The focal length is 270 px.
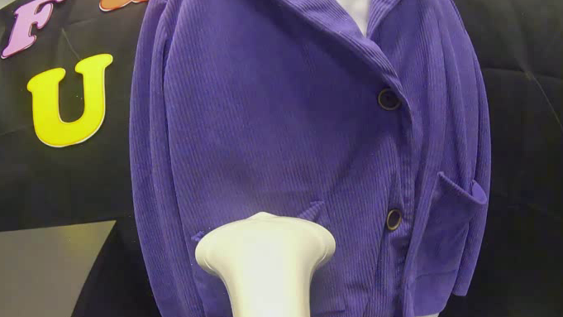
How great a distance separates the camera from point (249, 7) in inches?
8.19

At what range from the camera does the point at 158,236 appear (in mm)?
244

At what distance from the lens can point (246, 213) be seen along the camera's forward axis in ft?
0.77

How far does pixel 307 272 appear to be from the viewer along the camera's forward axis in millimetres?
137

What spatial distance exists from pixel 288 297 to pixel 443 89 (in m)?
0.26

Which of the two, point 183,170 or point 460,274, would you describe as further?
point 460,274

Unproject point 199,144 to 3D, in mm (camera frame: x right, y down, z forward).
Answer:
(-68, -15, 220)

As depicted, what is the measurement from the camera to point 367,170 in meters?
0.24

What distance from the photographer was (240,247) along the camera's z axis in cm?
14.5

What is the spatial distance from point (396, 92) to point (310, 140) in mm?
93

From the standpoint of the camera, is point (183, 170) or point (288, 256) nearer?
point (288, 256)

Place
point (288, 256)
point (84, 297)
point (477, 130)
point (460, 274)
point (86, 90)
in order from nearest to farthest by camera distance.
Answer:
point (288, 256)
point (84, 297)
point (477, 130)
point (460, 274)
point (86, 90)

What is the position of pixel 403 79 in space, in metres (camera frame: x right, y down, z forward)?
(0.117, -0.093, 0.238)

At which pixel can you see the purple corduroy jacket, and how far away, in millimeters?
[278, 106], 227 millimeters

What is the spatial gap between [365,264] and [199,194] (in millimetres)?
177

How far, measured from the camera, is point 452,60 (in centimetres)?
24.3

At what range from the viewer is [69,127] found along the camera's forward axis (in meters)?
0.65

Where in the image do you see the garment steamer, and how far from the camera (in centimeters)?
[269,313], 10.5 centimeters

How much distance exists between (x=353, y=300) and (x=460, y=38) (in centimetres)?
37.2
